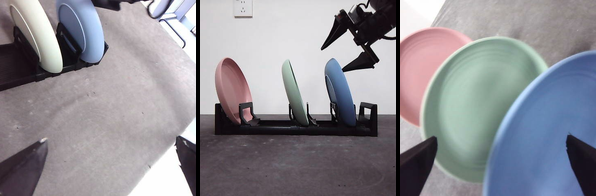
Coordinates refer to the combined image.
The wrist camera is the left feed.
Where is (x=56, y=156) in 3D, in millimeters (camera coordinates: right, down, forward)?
(-85, 123, 397)

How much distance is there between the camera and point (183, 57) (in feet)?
2.888

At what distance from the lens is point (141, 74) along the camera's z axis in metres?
0.673

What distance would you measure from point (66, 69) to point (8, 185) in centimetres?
45.2

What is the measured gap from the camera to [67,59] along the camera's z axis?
1.809 ft

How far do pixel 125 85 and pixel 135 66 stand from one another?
11.5 centimetres

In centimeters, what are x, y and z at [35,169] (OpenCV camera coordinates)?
(-3.6, 4.1, 11.0)

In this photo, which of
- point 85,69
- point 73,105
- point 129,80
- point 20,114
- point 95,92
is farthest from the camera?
point 129,80

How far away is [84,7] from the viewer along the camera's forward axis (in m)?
0.391

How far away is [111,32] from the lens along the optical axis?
73.5 cm

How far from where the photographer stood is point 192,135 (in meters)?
0.609

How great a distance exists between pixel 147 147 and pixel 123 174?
0.112 metres

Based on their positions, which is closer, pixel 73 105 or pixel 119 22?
pixel 73 105

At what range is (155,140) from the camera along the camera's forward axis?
0.531 meters

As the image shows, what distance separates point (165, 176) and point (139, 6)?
2.773 ft

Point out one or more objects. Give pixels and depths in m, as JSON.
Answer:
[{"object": "grey table", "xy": [113, 106], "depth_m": 0.535}, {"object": "blue plate", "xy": [82, 28], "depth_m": 0.420}]

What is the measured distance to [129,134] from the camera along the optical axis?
502mm

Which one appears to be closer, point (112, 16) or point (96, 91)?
point (96, 91)
